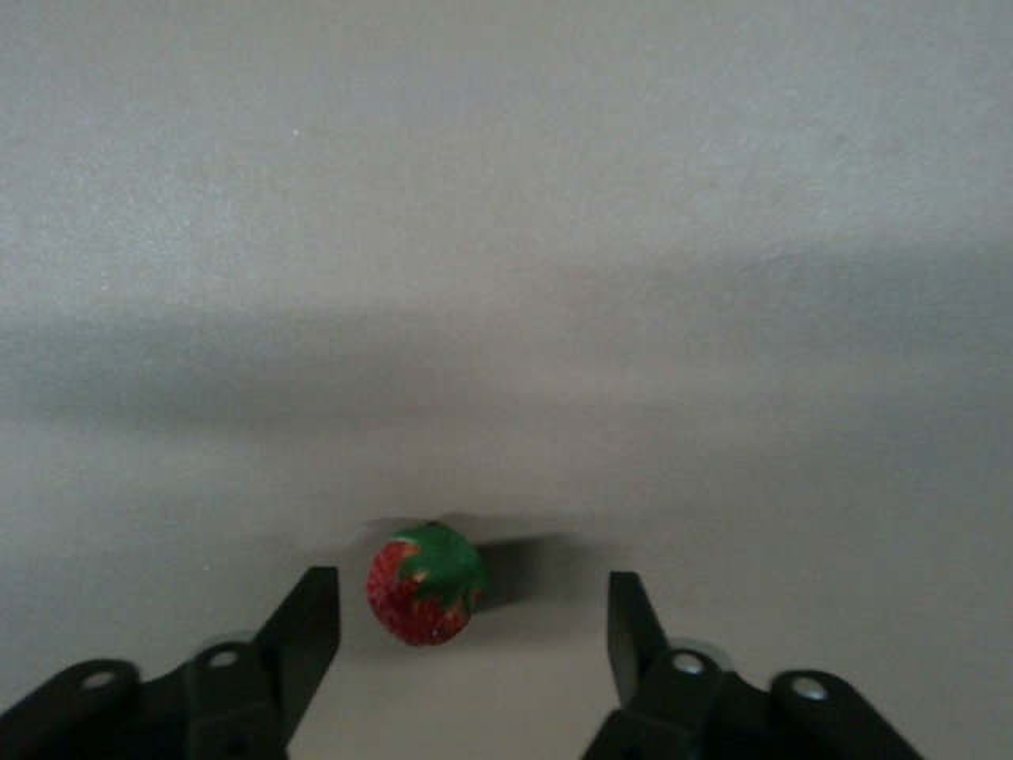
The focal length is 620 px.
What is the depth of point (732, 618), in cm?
18.4
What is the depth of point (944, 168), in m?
0.16
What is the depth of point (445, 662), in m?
0.19
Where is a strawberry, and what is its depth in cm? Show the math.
Pixel: (428, 581)
Edge pixels: (384, 626), (467, 544)
Apparent size = sqrt((467 - 384)^2 + (626 - 544)^2) = 117 px
Physical size: about 3.0 cm
Depth = focal length * physical size / apparent size = 620 * 3.0 / 117 = 15.9 cm
